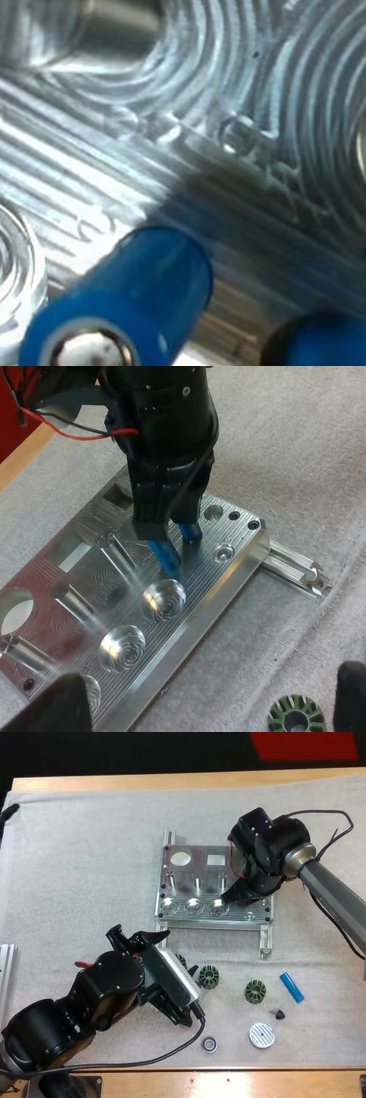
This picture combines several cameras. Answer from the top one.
From the viewpoint of this photo, pixel (165, 121) is 15.0cm away.
The camera depth at pixel (167, 120) is 15.0cm.
The range from the camera to pixel (337, 229) is 14.9cm.
Pixel (75, 18) and pixel (178, 124) differ in depth, and the closer of them is pixel (75, 18).
